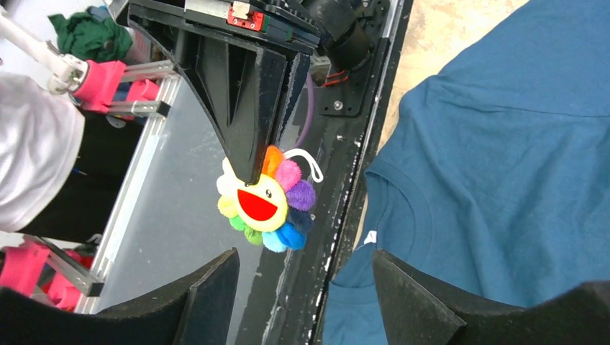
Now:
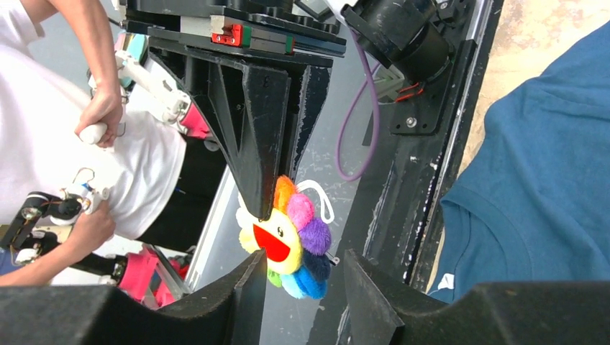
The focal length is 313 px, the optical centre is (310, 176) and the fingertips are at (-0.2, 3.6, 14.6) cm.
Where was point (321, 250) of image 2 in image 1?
[308, 206]
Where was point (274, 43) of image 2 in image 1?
[280, 31]
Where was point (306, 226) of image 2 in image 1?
[293, 187]
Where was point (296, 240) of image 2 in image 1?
[283, 199]
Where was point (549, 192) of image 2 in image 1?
[444, 163]
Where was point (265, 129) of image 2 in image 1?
[265, 104]
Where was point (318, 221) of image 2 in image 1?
[304, 182]
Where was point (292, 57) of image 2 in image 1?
[290, 44]
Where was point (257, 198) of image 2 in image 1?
[250, 165]
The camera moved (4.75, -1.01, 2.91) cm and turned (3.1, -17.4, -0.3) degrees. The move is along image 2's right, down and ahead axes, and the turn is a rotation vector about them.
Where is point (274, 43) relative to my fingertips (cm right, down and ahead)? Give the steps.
Match in image 1: (280, 31)
Lens distortion: small
Corrected for the turn = (280, 31) rotated by (-3.1, 17.4, 0.3) degrees = (376, 49)
Parallax in x = 376 − 274 = 102 px
Pixels from centre = 376 − 310 = 66 px
Depth = (focal length × move right − pixels from centre × move ahead) / parallax = (313 × 4.75 − 66 × 2.91) / 102 = (1486.75 − 192.06) / 102 = 1294.69 / 102 = 12.7 cm
Right of the camera = (x − centre x) × depth / focal length = (274 − 310) × 12.7 / 313 = -1.5 cm
Down from the camera = (y − centre y) × depth / focal length = (43 − 176) × 12.7 / 313 = -5.4 cm
Offset = (right, down, depth) − fingertips = (-1.5, -5.4, 12.7) − (-0.2, 3.6, 14.6) = (-1.3, -9.0, -1.9) cm
Between the fingers? no
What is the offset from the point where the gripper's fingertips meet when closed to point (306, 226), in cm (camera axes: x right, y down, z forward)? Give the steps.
Match in image 1: (293, 187)
Lens distortion: small
Corrected for the turn = (293, 187) rotated by (-3.1, 17.4, 0.3) degrees = (390, 205)
Parallax in x = 390 − 306 = 84 px
Pixels from centre = 390 − 310 = 80 px
Depth = (focal length × move right − pixels from centre × move ahead) / parallax = (313 × 4.75 − 80 × 2.91) / 84 = (1486.75 − 232.8) / 84 = 1253.95 / 84 = 14.9 cm
Right of the camera = (x − centre x) × depth / focal length = (306 − 310) × 14.9 / 313 = -0.2 cm
Down from the camera = (y − centre y) × depth / focal length = (226 − 176) × 14.9 / 313 = 2.4 cm
Offset = (right, down, depth) − fingertips = (-0.2, 2.4, 14.9) − (-0.2, 3.6, 14.6) = (0.0, -1.2, 0.3) cm
Between the fingers? maybe
